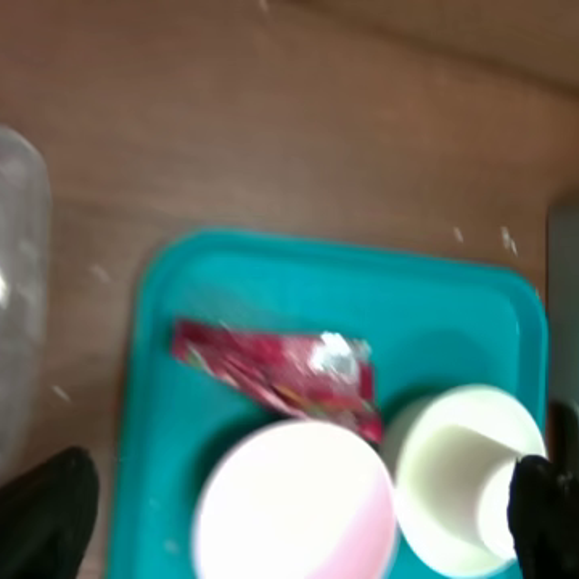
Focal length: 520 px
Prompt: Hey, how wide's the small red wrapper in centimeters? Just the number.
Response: 4.9

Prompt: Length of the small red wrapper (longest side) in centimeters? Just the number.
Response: 13.2

